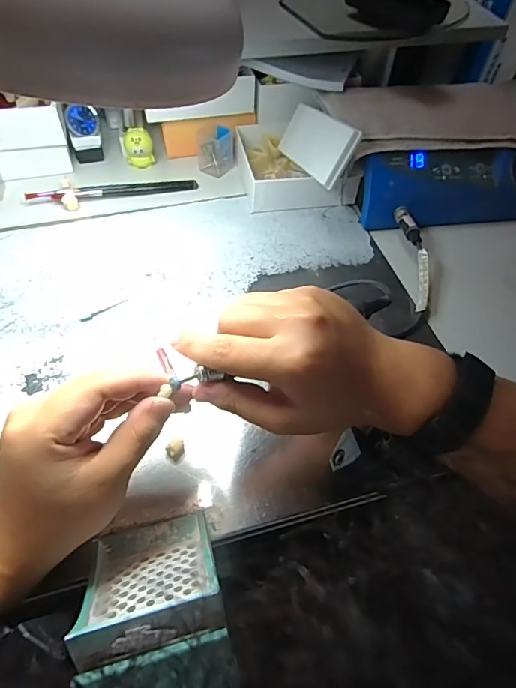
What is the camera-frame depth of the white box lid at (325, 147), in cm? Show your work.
Opposite edges: (285, 130), (348, 163)
Physical span across the view ≈ 7.9 cm
Apparent span = √((348 − 285)² + (163 − 130)²) = 71 px
Focal length ≈ 440 px
Depth = focal length × physical span / apparent span = 440 × 7.9 / 71 = 49.0 cm
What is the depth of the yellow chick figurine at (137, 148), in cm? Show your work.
Opposite edges: (138, 127), (138, 168)
Physical span across the view ≈ 5.1 cm
Apparent span = 168 − 127 = 41 px
Depth = focal length × physical span / apparent span = 440 × 5.1 / 41 = 54.7 cm
